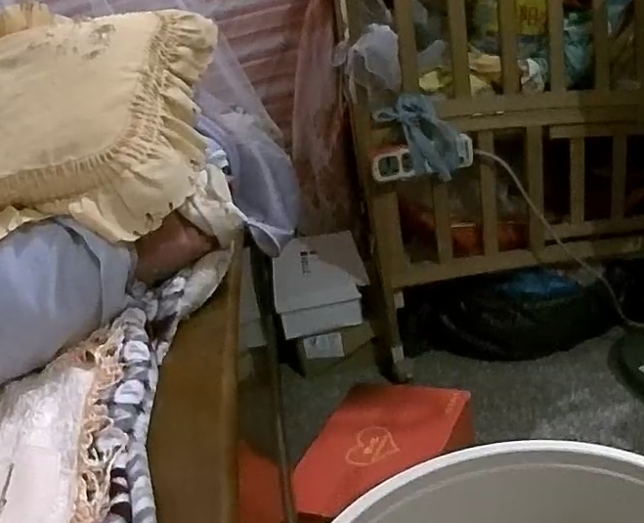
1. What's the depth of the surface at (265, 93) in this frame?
approximately 163.7 cm
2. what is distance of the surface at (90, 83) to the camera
approximately 61.2 cm
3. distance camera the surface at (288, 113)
approximately 165.8 cm
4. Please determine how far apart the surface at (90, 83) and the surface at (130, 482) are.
approximately 44.0 cm
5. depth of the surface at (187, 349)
approximately 54.7 cm
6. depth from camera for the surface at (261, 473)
approximately 49.3 cm
